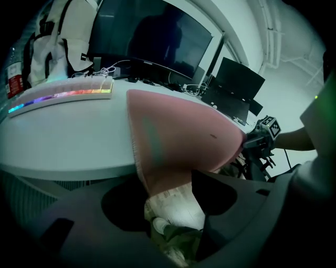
is the camera less than 70 mm away from the surface at (172, 108)
No
what depth is the surface at (116, 138) at
[millimetres] Digits only.
73
does the surface at (98, 125) sit further than 40 mm away from the lens
Yes
Quick one: the surface at (175, 71) or the surface at (127, 82), which is farther out from the camera?
surface at (175, 71)
Please determine whether the surface at (107, 138) is closer to the camera than the surface at (194, 77).
Yes
What's the length of the vector from the surface at (127, 82) to the surface at (116, 138)? [millimetres] Digits only.
341
Estimate how far the surface at (107, 138) lies from the surface at (175, 71) in the physical scene. [millimetres] Digits only.
516
